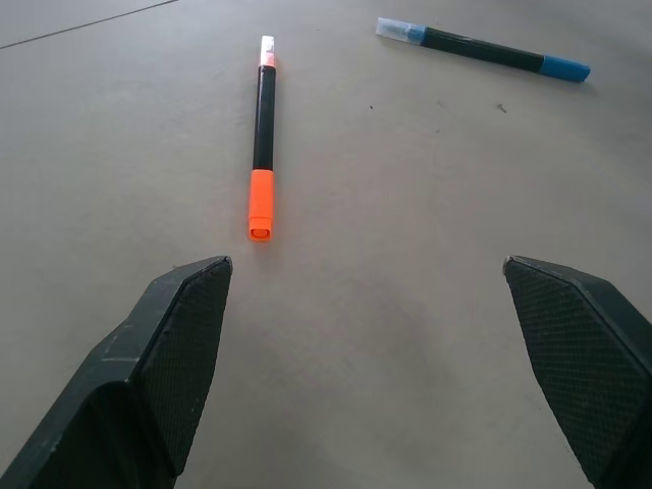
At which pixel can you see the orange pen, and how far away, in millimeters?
[263,138], 187 millimeters

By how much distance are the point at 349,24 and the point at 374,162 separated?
5.05 inches

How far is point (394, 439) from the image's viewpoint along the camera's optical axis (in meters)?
0.12

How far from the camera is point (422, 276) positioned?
161mm

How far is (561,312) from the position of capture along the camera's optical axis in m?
0.08

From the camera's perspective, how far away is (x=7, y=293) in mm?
132

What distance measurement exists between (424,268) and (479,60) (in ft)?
0.58

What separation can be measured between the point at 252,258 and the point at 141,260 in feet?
0.13

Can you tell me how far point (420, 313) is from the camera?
151 mm

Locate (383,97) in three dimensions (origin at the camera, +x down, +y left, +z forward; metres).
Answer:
(-0.085, -0.033, 0.226)

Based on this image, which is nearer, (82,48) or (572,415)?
(572,415)

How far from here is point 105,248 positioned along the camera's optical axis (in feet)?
0.49

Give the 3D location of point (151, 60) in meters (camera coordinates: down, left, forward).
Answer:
(-0.102, 0.094, 0.214)

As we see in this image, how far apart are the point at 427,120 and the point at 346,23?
0.10m

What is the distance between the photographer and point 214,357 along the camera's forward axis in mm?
87

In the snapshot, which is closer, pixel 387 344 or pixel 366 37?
pixel 387 344

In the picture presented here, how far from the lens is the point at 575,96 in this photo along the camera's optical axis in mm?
256

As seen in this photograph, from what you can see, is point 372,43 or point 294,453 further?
point 372,43
